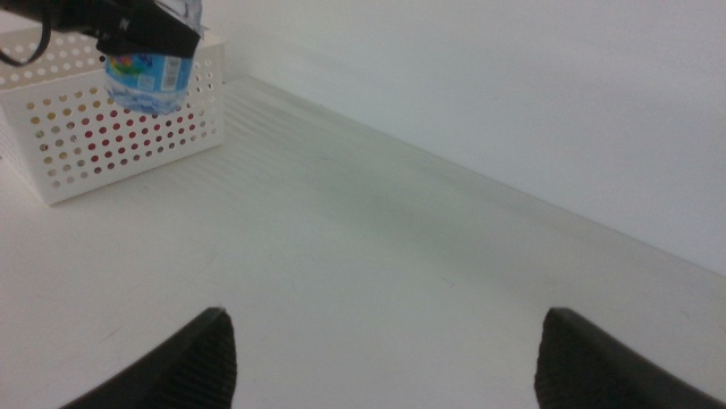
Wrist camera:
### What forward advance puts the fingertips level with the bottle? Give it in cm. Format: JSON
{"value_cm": 30.8}

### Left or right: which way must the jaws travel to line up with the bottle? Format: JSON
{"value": "left"}

